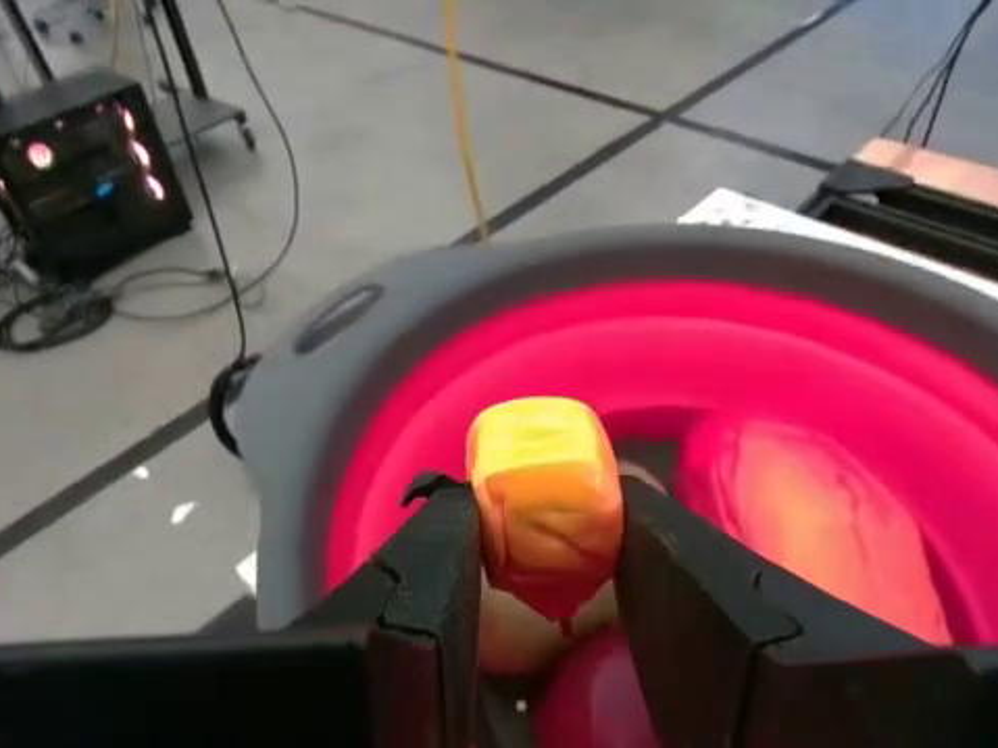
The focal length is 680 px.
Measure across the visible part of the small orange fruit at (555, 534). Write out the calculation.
Real size ≈ 3.4 cm
Edge pixels: (527, 396), (572, 614)
Size in pixels = √((572 − 527)² + (614 − 396)²) = 223 px
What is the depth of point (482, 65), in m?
3.21
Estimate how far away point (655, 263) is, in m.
0.21
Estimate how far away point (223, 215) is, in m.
2.35
